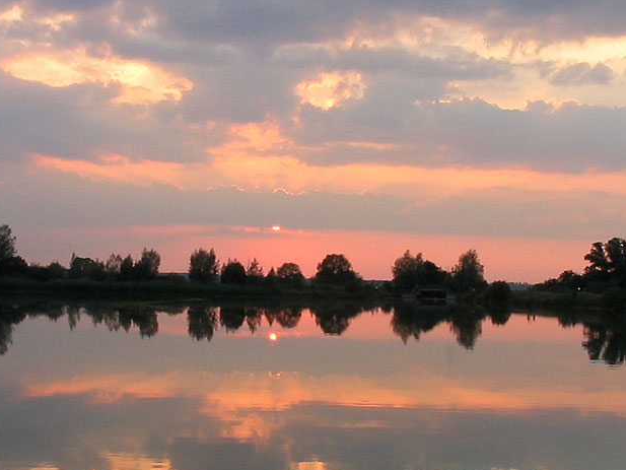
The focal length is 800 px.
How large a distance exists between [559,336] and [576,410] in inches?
934

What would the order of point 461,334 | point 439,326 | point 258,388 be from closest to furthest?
point 258,388 < point 461,334 < point 439,326

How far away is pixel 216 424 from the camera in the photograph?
12.2 m

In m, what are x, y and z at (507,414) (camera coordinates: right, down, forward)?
(3.40, 3.14, 13.92)

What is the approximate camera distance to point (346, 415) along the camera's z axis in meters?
13.3

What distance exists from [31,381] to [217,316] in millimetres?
31259

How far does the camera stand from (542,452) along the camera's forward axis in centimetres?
1095

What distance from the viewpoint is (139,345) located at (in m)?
25.2

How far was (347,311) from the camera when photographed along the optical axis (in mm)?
67746

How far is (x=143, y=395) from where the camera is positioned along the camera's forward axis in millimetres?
14898

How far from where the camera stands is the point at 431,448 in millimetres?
10885

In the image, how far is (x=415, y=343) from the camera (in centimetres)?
2971

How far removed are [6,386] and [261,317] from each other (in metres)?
34.3

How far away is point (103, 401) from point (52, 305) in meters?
46.7

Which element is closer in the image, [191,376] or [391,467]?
[391,467]

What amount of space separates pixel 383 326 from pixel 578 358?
17987 mm

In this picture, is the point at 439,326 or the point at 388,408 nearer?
the point at 388,408

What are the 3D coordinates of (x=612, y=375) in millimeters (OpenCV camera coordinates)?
(7734, 3624, 20636)

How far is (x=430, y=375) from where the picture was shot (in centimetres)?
1927

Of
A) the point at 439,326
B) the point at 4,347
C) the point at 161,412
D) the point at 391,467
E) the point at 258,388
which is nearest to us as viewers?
the point at 391,467

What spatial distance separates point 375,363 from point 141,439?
11333 mm

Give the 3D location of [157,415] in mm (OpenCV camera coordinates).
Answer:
(-2487, 2897, 12803)
